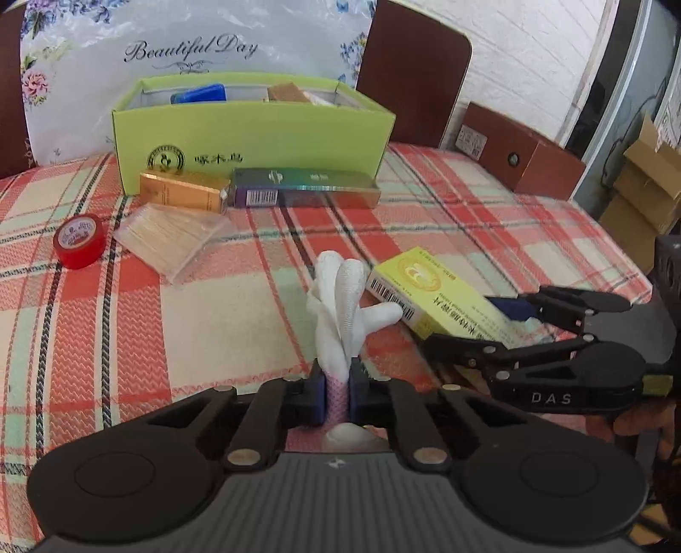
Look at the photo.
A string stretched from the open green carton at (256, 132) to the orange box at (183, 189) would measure 8.3 centimetres.
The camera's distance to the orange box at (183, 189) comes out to 22.7 centimetres.
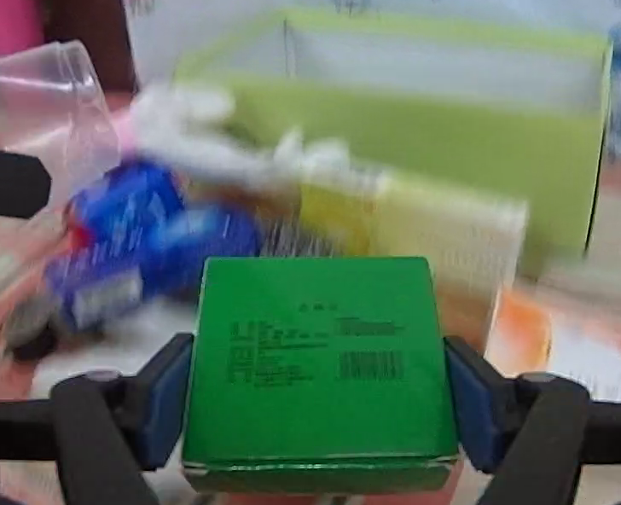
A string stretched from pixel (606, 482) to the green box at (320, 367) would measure 17.7 centimetres.
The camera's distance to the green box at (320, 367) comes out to 12.7 centimetres.
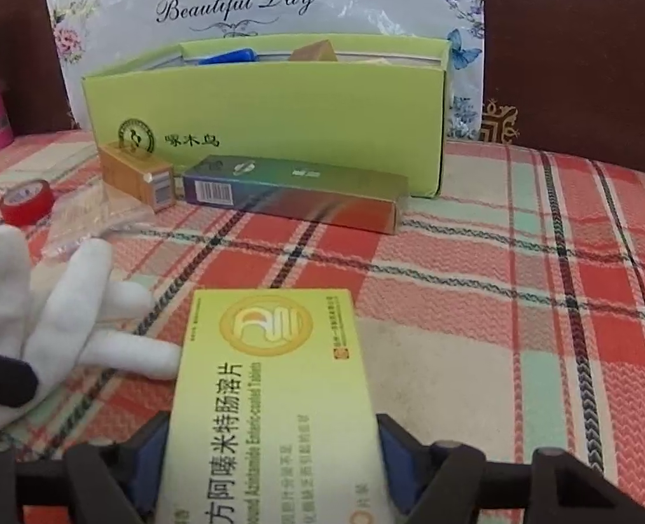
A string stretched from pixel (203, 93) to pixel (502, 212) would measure 21.5 centimetres.
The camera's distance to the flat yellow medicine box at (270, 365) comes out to 14.3 centimetres.
